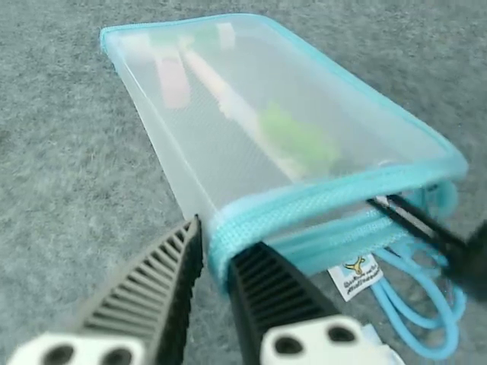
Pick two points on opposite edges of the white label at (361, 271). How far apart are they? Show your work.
Physical size ≈ 2.5 cm
Opposite edges: (336, 286), (378, 263)
Size in the image = √((378 − 336)² + (286 − 263)²) = 48 px
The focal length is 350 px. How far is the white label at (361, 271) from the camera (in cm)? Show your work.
Depth = focal length × physical size / size in the image = 350 × 2.5 / 48 = 18.2 cm
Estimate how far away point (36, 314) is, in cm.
15.3
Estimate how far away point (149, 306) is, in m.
0.085
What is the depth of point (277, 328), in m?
0.079
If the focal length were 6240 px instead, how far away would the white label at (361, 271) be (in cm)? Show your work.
Depth = focal length × physical size / size in the image = 6240 × 2.5 / 48 = 325.0 cm
